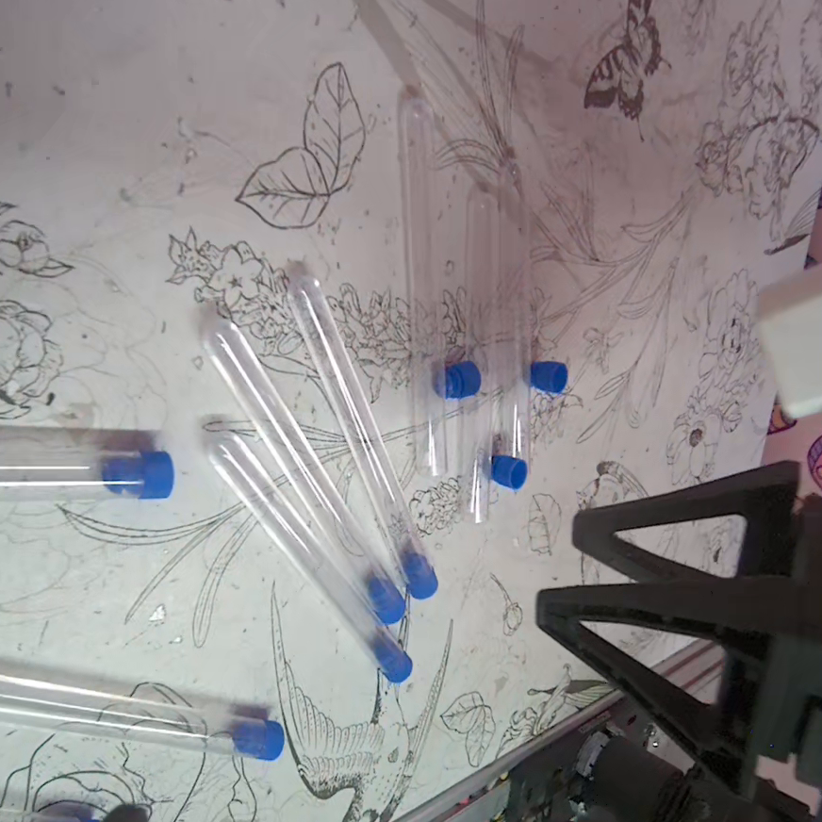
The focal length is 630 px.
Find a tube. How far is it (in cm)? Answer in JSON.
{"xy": [312, 313], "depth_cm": 25.1}
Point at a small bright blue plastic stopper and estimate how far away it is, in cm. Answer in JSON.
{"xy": [387, 600], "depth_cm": 30.4}
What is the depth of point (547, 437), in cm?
38.2
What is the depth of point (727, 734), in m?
0.195
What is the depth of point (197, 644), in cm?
25.3
